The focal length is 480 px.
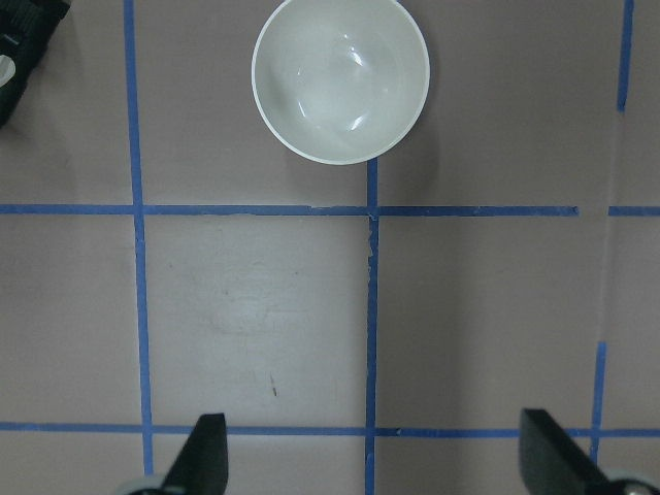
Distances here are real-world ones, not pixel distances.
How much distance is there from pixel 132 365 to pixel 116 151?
22.4cm

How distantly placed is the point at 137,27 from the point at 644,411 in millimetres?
653

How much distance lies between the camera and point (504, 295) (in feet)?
1.619

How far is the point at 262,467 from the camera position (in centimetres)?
52.0

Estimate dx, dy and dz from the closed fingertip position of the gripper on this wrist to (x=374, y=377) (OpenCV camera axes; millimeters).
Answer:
(32, 79, 346)

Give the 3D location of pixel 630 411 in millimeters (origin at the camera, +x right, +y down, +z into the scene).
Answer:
(318, 173, 508)

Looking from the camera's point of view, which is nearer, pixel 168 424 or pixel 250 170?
pixel 250 170

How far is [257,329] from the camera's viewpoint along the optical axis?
1.644 feet

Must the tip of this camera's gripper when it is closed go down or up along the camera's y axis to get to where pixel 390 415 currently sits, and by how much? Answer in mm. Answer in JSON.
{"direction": "down", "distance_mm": 120}

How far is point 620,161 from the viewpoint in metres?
0.475

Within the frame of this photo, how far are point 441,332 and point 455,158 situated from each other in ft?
0.589

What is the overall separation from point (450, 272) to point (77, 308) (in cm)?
38.9

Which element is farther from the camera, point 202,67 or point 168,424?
point 168,424

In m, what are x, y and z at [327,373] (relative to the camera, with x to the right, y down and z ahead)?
(-0.006, 0.132, 0.506)

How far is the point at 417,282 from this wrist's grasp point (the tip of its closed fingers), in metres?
0.342

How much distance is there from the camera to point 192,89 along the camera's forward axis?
0.472 m

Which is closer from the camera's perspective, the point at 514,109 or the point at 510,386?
the point at 514,109

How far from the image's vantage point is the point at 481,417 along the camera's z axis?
510mm

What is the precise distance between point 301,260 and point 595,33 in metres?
0.362

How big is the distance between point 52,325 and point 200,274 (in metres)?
0.168

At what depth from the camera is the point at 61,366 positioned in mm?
509

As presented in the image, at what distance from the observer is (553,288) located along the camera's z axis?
492mm

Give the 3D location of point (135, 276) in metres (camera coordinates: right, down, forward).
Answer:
(-0.204, 0.028, 0.496)

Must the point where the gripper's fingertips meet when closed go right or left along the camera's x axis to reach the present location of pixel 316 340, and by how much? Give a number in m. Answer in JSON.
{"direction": "left", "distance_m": 0.030}

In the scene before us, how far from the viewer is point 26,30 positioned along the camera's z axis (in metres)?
0.437
